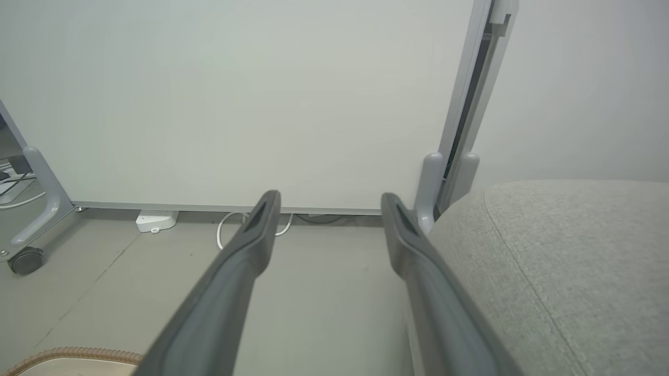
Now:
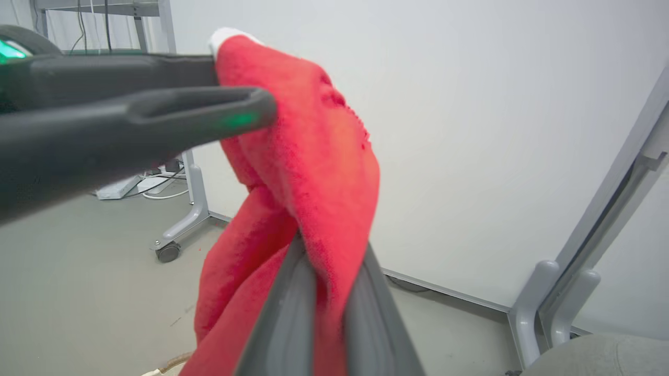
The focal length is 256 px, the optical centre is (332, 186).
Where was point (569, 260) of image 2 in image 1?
[450, 148]
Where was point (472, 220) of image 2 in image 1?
[356, 129]
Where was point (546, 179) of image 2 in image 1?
[411, 67]
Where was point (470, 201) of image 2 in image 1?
[348, 109]
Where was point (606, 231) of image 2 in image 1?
[474, 110]
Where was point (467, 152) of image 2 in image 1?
[330, 52]
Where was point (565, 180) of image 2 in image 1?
[428, 64]
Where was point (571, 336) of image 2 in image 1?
hidden
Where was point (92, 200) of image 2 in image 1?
out of view
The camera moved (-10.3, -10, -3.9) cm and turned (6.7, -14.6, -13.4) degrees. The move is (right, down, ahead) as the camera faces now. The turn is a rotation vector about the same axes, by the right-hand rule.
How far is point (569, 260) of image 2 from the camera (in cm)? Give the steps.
Match in image 1: (450, 148)
Lens distortion: too large to triangulate
Depth by eye ≈ 51.1 cm
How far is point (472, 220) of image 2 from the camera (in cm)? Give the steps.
Match in image 1: (356, 129)
Lens distortion: small
Corrected for the turn = (356, 129) rotated by (-6.7, 14.6, 13.4) degrees = (433, 172)
Parallax in y = 172 − 220 = -48 px
Pixels from centre = 172 − 186 = -14 px
Depth = (focal length × move down − pixels from centre × move ahead) ÷ parallax = (256 × (-10) − (-14) × (-3.9)) ÷ (-48) = (-2560 − 54.6) ÷ (-48) = -2614.6 ÷ (-48) = 54.5 cm
